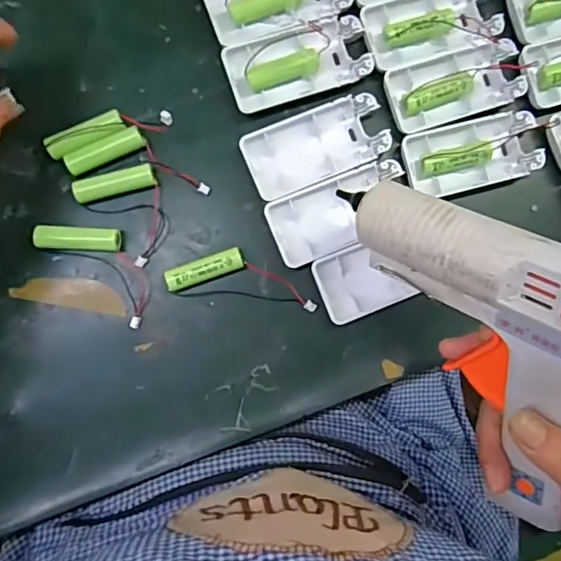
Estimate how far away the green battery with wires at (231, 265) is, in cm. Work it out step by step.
Opposite edges: (165, 282), (317, 304)
Actual span ≈ 10.0 cm
Span in pixels = √((317 − 165)² + (304 − 282)²) = 154 px
Focal length ≈ 530 px
Distance = focal length × actual span / span in pixels = 530 × 10.0 / 154 = 34.4 cm
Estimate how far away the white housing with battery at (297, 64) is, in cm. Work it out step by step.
Opposite edges: (225, 71), (363, 30)
Actual span ≈ 9.5 cm
Span in pixels = √((363 − 225)² + (71 − 30)²) = 144 px
Distance = focal length × actual span / span in pixels = 530 × 9.5 / 144 = 35.0 cm
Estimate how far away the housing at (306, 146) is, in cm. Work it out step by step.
Opposite edges: (244, 160), (380, 106)
Actual span ≈ 9.8 cm
Span in pixels = √((380 − 244)² + (160 − 106)²) = 146 px
Distance = focal length × actual span / span in pixels = 530 × 9.8 / 146 = 35.6 cm
